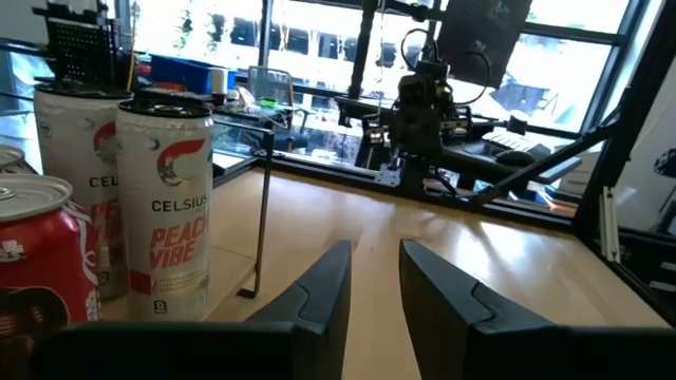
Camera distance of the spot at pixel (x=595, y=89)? Roughly 3.087 m from the viewpoint.
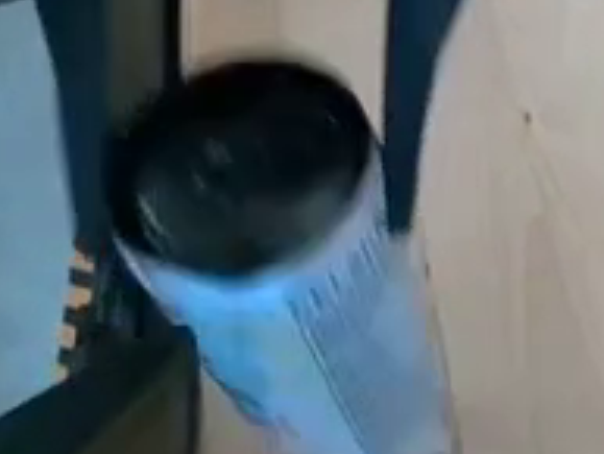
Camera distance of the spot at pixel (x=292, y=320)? Roughly 0.205 m from the viewpoint.
